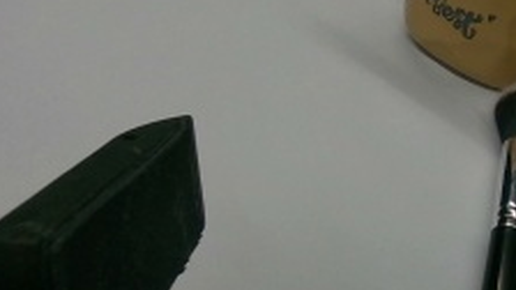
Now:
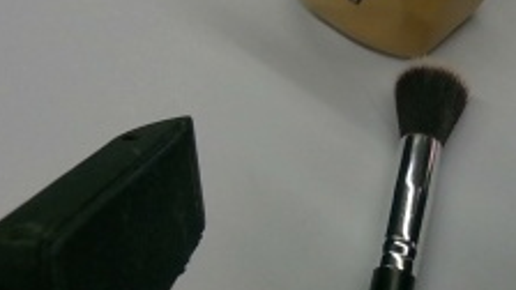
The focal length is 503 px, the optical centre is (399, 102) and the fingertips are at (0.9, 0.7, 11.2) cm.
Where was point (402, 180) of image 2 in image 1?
[509, 169]
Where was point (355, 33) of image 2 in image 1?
[460, 65]
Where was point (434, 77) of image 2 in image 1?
out of view
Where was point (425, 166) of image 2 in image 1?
out of view
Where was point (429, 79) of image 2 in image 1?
out of view
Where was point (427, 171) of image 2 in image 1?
out of view
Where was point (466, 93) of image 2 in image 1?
out of view
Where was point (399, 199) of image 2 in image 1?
[510, 180]
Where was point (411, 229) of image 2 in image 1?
out of view
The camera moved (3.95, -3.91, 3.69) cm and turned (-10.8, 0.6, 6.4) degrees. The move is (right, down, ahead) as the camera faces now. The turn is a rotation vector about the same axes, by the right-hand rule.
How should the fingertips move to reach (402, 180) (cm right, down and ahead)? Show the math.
Match in image 1: (509, 169)
Lens distortion: small
Corrected for the turn = (509, 169) rotated by (10.8, -0.6, -6.4) degrees = (504, 62)
Disparity in y = 62 − 180 = -118 px
Pixels from centre = 62 − 102 = -40 px
Depth = (focal length × move down − pixels from centre × move ahead) / disparity = (503 × (-3.91) − (-40) × 3.69) / (-118) = (-1966.73 − (-147.6)) / (-118) = -1819.13 / (-118) = 15.4 cm
Right of the camera = (x − centre x) × depth / focal length = (402 − 399) × 15.4 / 503 = 0.1 cm
Down from the camera = (y − centre y) × depth / focal length = (180 − 102) × 15.4 / 503 = 2.4 cm
Offset = (right, down, depth) − fingertips = (0.1, 2.4, 15.4) − (0.9, 0.7, 11.2) = (-0.8, 1.7, 4.2) cm
Is that point where the fingertips would close? no
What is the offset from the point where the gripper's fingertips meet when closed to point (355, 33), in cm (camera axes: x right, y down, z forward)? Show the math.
Match in image 1: (460, 65)
Lens distortion: small
Corrected for the turn = (460, 65) rotated by (10.8, -0.6, -6.4) degrees = (447, -39)
Disparity in x = 447 − 355 = 92 px
Pixels from centre = 447 − 399 = 48 px
Depth = (focal length × move right − pixels from centre × move ahead) / disparity = (503 × 3.95 − 48 × 3.69) / 92 = (1986.85 − 177.12) / 92 = 1809.73 / 92 = 19.7 cm
Right of the camera = (x − centre x) × depth / focal length = (355 − 399) × 19.7 / 503 = -1.7 cm
Down from the camera = (y − centre y) × depth / focal length = (33 − 102) × 19.7 / 503 = -2.7 cm
Offset = (right, down, depth) − fingertips = (-1.7, -2.7, 19.7) − (0.9, 0.7, 11.2) = (-2.6, -3.4, 8.5) cm
Is that point where the fingertips would close? no
